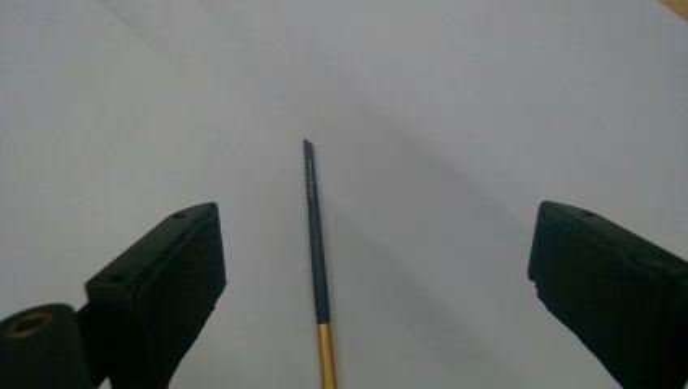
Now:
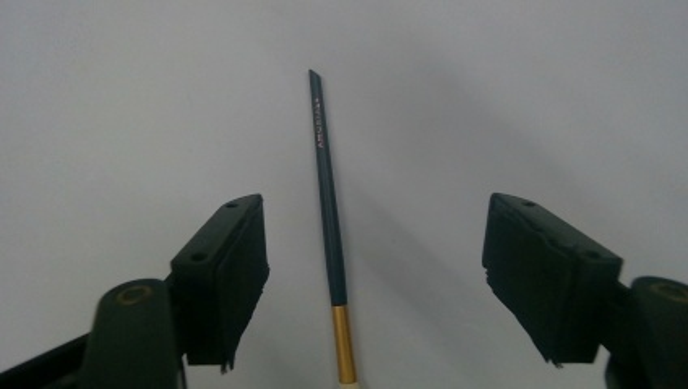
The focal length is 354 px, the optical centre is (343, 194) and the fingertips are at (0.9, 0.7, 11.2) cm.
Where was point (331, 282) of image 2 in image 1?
[317, 300]
